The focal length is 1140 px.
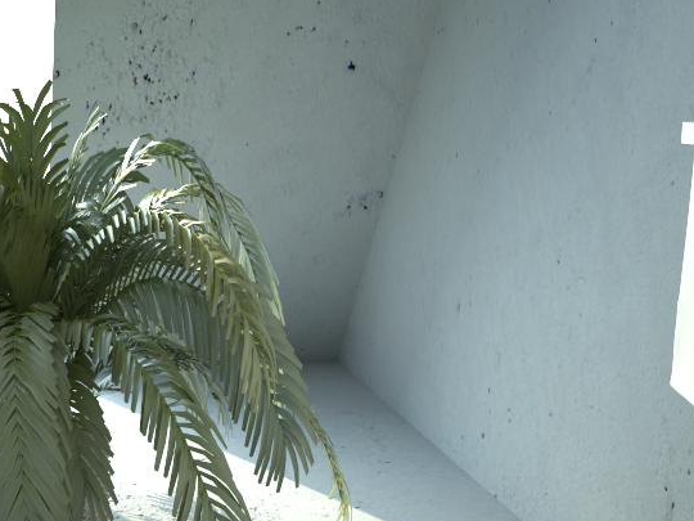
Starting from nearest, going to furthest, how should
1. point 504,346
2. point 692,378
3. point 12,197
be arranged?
point 692,378 < point 12,197 < point 504,346

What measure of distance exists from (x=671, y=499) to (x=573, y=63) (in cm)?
81

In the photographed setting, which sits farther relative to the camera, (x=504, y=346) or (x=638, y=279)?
(x=504, y=346)

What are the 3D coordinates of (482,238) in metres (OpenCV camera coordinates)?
(0.31, -0.05, 2.60)

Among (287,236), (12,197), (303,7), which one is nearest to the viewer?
(12,197)

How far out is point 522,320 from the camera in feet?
7.91

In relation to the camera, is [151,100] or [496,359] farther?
[151,100]

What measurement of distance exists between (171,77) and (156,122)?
0.48 feet

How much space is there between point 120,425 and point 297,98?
967mm

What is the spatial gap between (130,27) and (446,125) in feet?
2.62

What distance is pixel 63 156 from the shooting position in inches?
114

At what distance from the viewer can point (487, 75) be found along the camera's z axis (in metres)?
2.55

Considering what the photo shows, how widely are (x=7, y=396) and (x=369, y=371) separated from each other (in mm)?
1850

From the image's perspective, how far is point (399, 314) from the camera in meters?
3.15

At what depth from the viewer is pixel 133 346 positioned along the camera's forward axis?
2.00 m

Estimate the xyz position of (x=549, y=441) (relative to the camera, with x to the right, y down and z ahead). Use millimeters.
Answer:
(402, 359, 2305)

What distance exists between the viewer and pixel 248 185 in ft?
10.2

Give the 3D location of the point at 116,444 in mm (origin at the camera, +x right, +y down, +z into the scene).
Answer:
(-571, 453, 2828)

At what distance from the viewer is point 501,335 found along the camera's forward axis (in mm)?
2509

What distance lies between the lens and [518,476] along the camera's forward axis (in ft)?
8.03

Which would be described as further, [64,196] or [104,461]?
[64,196]

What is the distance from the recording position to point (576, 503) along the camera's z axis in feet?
7.23

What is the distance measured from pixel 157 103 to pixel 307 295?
0.89 meters
